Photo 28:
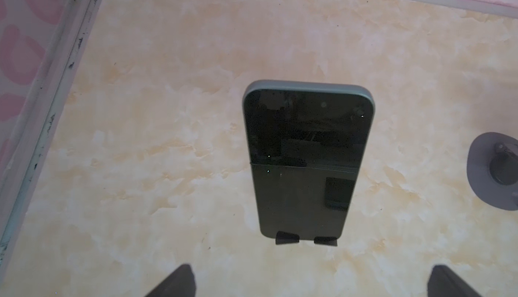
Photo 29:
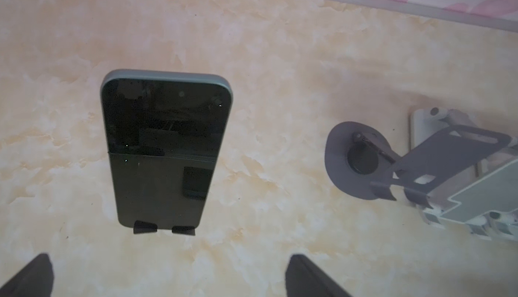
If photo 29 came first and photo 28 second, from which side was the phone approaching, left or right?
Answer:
left
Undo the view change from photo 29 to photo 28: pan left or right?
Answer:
right
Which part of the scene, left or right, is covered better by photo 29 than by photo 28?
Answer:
right
